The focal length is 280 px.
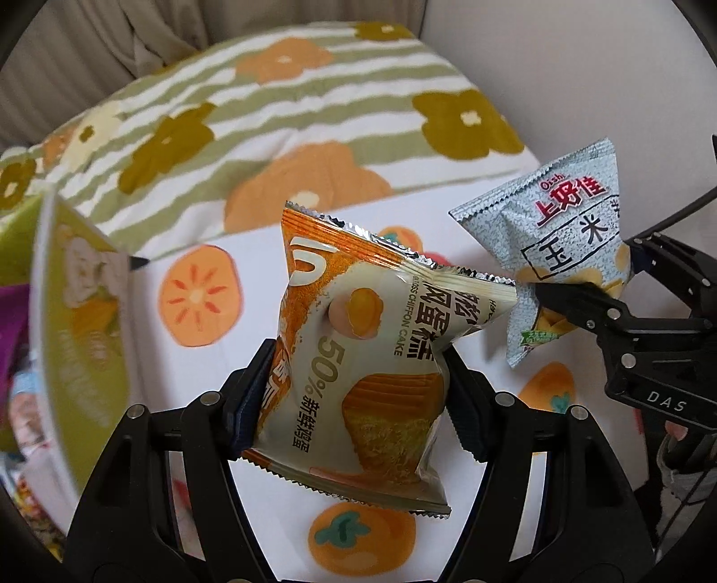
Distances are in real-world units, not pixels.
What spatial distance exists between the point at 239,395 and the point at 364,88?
0.692 metres

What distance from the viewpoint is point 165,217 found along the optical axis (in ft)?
1.336

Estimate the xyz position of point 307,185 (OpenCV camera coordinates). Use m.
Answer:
(-0.084, -0.157, 0.454)

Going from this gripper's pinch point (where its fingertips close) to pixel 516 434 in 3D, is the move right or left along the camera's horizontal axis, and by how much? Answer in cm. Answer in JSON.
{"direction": "right", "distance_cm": 4.3}

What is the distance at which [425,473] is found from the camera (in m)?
0.071

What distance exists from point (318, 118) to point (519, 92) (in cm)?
62.5

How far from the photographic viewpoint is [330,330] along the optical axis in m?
0.078

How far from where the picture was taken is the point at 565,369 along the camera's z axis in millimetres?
190

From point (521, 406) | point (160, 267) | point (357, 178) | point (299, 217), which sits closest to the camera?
point (521, 406)

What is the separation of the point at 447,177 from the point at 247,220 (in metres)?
0.360

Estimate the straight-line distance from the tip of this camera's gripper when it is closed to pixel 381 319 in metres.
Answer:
0.057

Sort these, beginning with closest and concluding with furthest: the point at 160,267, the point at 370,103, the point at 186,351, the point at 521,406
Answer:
the point at 521,406 < the point at 186,351 < the point at 160,267 < the point at 370,103

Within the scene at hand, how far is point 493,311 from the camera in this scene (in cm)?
8.5

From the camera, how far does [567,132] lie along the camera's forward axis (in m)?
0.499

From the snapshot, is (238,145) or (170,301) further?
(238,145)

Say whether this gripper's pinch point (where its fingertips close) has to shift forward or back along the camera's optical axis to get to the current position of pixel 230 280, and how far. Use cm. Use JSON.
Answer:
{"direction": "forward", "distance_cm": 7.1}

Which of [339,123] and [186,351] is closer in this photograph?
[186,351]

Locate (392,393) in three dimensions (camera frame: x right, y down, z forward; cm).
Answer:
(1.0, 3.3, 7.2)

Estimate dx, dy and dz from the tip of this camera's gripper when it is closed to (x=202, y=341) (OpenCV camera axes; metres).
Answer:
(-0.116, 0.014, 0.053)

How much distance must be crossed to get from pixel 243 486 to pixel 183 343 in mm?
120

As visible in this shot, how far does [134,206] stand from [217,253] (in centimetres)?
41.6

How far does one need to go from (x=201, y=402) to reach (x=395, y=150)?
517 millimetres

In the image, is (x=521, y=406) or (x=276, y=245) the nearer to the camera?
(x=521, y=406)

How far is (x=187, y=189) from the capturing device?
0.427 meters

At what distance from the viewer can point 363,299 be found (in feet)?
0.265

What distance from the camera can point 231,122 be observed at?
499mm

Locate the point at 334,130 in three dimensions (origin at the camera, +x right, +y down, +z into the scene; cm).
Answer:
(-4.3, -29.3, 50.0)
